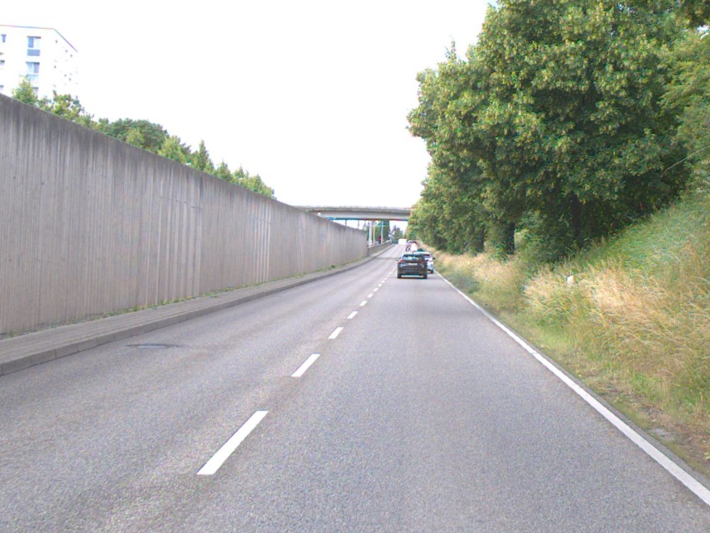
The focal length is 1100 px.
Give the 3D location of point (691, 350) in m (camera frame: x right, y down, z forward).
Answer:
(3.55, 0.84, 11.42)

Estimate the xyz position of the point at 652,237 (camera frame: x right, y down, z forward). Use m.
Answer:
(6.07, -0.56, 22.09)

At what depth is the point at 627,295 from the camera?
15020 mm

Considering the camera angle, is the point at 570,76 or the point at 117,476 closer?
the point at 117,476

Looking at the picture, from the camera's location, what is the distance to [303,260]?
59732mm

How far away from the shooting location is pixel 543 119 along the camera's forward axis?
26485 millimetres

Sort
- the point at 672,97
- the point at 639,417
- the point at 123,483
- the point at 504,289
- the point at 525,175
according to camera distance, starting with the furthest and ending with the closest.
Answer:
the point at 504,289
the point at 525,175
the point at 672,97
the point at 639,417
the point at 123,483

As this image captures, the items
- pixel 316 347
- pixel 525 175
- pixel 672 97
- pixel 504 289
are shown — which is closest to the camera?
pixel 316 347

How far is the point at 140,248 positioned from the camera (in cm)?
2393

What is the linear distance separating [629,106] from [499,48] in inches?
140

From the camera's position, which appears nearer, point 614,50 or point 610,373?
point 610,373

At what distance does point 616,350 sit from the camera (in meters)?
15.2

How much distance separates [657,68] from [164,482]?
2102cm

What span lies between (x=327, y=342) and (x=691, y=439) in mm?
10048

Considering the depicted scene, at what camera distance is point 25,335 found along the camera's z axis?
16961 mm

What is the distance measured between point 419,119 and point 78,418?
19.8 meters

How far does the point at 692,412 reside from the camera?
10.3 m

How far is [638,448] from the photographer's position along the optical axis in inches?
344

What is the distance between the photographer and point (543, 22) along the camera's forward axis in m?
26.8

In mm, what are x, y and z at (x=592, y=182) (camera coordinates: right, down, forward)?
(5749, -1942, 26353)

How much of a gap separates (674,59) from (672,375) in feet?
46.7

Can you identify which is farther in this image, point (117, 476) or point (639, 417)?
point (639, 417)

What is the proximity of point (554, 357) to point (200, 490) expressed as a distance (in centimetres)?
981
